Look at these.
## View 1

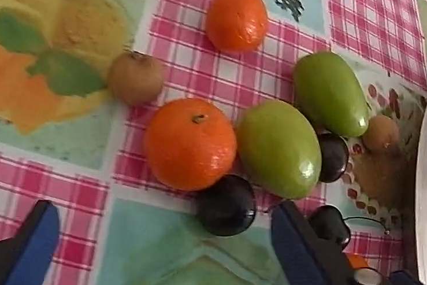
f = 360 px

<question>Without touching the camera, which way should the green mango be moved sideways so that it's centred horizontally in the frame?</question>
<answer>left</answer>
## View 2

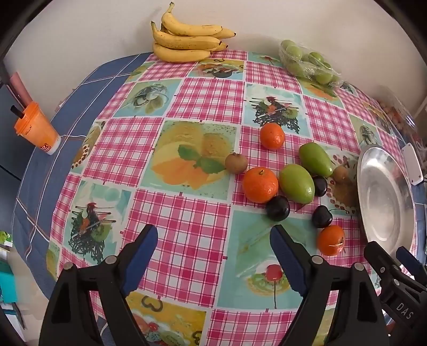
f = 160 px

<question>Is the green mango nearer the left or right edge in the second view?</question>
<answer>right</answer>
